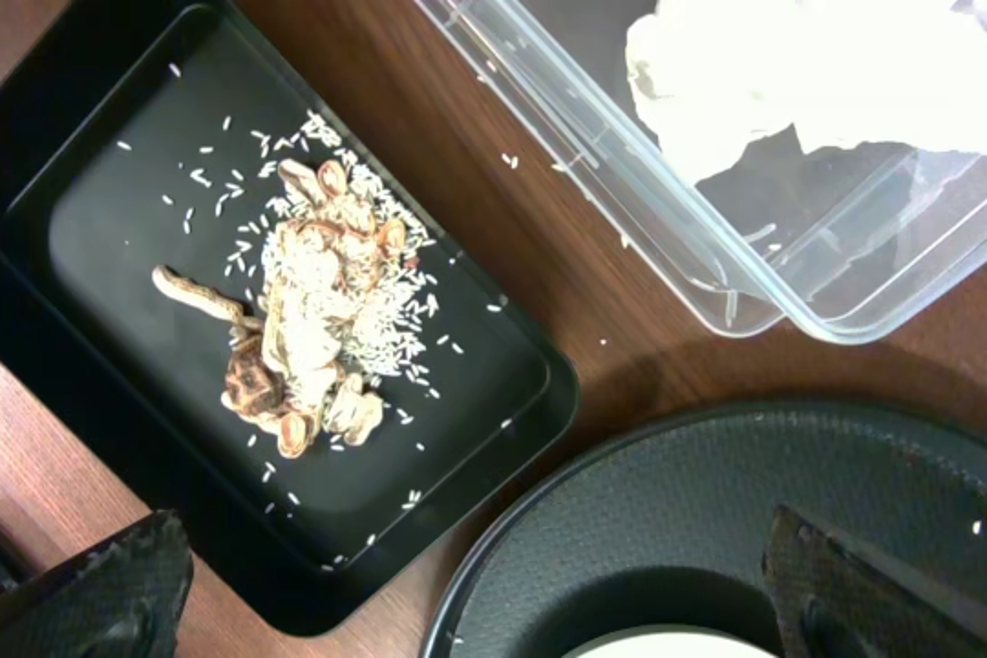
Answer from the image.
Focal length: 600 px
Question: how far do I still have to push forward to be even with the shallow black tray at column 39, row 227
I need it in mm. Number only.
Answer: 214

Question: Estimate the left/right move needed to align the gripper with the shallow black tray at column 39, row 227. I need it in mm.
Answer: left 220

